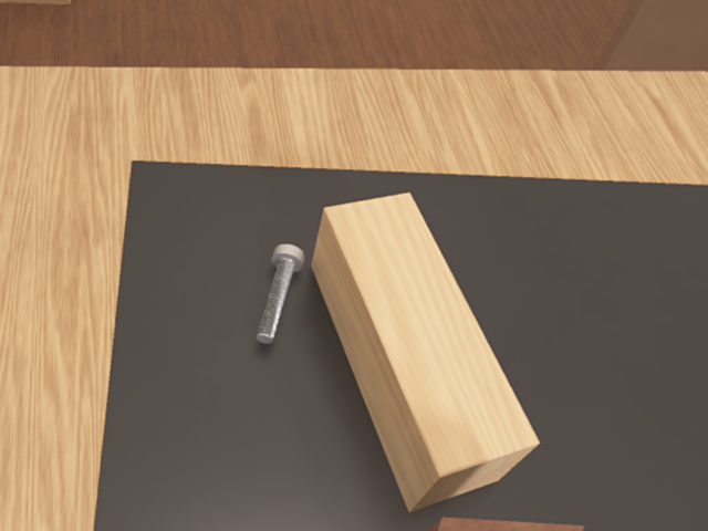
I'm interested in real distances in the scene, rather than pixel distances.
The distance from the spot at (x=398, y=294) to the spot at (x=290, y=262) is 0.067 m.
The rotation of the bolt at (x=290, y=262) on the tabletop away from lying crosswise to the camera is 80°.
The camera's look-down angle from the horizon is 54°.
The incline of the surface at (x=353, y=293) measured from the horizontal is 90°.
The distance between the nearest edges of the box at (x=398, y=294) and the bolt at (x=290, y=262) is 0.004 m.
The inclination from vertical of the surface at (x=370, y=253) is 90°.
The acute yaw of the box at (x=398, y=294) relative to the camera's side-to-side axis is 69°.
